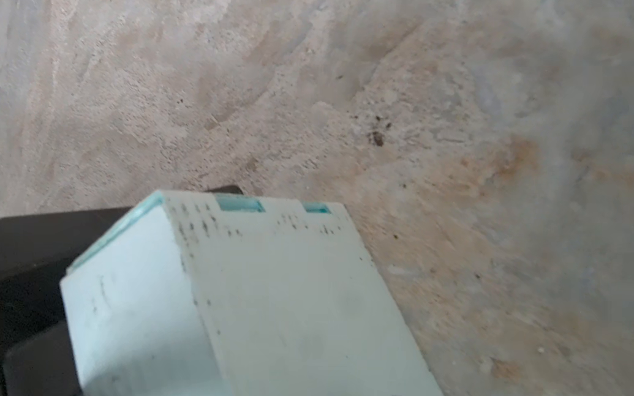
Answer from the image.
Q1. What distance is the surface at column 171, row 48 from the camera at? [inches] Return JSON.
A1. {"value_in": 8.9}

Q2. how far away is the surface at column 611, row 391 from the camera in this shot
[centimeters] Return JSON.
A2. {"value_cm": 13.8}

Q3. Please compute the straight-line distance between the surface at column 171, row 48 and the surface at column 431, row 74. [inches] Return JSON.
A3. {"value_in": 5.8}

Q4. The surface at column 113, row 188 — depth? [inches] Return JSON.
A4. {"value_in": 9.9}

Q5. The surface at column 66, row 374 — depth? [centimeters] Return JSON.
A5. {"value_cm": 8.7}

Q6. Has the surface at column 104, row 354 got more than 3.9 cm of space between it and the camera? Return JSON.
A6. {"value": true}

